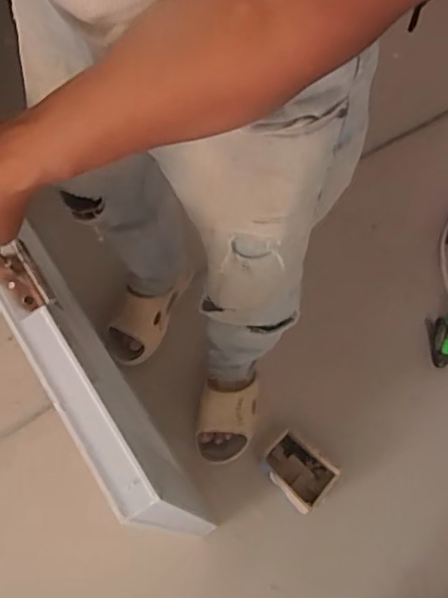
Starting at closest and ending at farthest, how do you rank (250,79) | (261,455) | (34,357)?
(250,79), (34,357), (261,455)

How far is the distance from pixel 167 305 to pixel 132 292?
0.07 m

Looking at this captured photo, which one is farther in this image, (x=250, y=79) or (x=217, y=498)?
(x=217, y=498)

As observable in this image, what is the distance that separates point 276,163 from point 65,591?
0.78m

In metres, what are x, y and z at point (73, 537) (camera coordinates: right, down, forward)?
(-0.258, 0.407, 0.917)

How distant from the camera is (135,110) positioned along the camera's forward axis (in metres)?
0.33

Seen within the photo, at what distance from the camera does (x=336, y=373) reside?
1080 mm

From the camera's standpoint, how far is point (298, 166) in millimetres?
465

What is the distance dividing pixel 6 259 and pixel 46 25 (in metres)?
0.20

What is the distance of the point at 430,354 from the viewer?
103.0 centimetres

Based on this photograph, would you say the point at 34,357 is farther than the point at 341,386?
No

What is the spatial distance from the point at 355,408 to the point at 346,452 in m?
0.09

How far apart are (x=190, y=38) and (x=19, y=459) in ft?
2.80

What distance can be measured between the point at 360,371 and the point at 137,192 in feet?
1.90

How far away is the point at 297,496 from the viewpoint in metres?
0.89

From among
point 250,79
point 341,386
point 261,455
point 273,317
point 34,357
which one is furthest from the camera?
point 341,386

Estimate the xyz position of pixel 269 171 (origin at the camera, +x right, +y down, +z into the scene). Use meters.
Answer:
(0.037, -0.103, 0.466)

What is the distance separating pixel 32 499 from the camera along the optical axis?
0.93m

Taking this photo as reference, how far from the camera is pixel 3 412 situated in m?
0.99

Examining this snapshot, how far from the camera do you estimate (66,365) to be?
1.505 ft

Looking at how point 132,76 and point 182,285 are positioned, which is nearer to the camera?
point 132,76

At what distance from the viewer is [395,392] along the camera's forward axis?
1012 millimetres

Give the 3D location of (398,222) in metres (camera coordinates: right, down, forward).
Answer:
(0.365, -0.158, 1.194)
